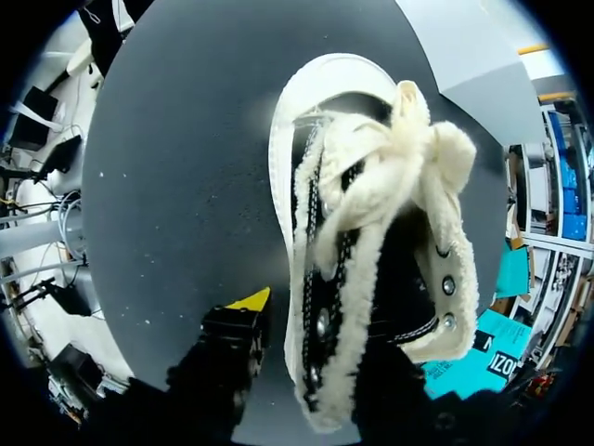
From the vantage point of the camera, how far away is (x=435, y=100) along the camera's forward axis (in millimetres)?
158

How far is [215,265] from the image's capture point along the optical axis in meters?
0.121

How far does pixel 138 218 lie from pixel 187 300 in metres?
0.069

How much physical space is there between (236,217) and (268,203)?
0.023 metres

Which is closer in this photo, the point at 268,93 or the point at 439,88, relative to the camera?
the point at 268,93

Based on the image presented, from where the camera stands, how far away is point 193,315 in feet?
0.391

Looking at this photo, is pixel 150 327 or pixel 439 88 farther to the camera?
pixel 439 88

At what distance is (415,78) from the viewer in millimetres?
148

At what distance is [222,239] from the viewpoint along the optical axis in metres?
0.121

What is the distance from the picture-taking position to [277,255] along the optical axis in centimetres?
13.0

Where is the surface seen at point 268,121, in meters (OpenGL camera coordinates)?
(-0.020, 0.068, -0.120)

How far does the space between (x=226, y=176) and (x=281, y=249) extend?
60 millimetres

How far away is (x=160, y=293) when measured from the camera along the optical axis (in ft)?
0.368

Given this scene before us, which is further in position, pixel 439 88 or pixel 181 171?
pixel 439 88

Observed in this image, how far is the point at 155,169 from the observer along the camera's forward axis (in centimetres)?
10.5

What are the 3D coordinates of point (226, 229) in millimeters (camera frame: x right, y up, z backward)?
(-46, -5, -121)

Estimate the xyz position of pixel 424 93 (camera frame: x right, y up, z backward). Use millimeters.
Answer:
(145, 147, -152)

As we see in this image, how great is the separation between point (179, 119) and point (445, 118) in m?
0.274

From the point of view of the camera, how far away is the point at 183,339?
4.65 inches

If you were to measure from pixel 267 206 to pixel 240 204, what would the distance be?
0.69 inches

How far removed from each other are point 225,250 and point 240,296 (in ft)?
0.116
